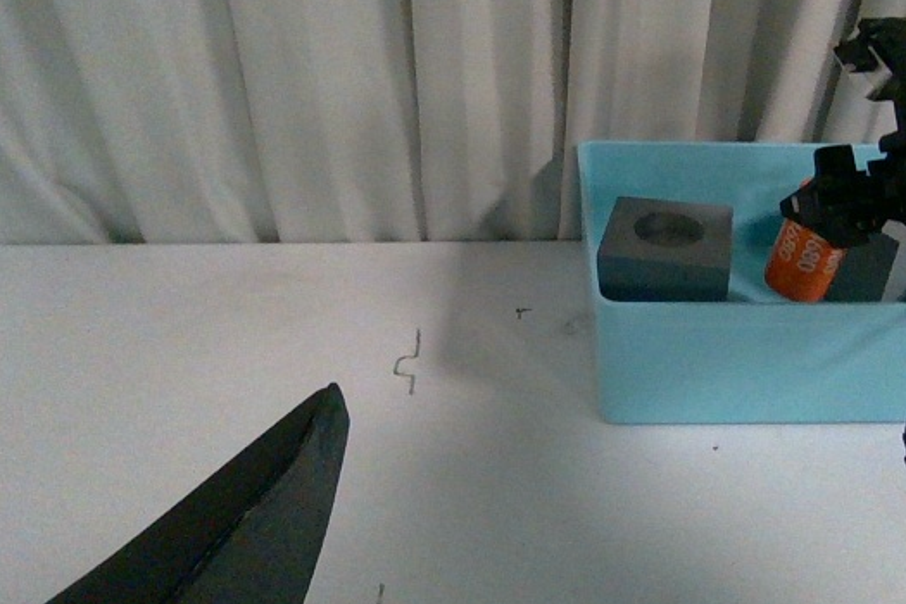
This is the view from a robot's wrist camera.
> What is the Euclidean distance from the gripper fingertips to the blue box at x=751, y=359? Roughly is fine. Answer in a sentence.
I'd put it at 33 centimetres.
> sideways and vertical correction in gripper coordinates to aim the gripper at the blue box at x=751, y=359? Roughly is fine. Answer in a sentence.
Go 11 centimetres right and 19 centimetres down.
